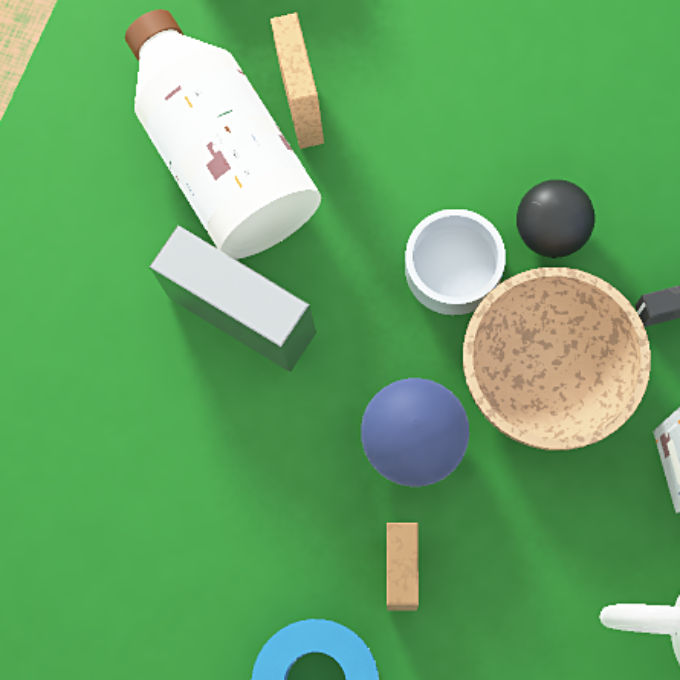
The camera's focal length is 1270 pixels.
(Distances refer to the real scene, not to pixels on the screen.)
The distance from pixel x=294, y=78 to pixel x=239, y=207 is 8 centimetres.
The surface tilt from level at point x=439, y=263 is 0 degrees.
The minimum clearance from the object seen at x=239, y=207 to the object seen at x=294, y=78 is 1 centimetre.
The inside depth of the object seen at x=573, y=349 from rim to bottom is 3 centimetres.
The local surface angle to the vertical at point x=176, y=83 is 79 degrees.
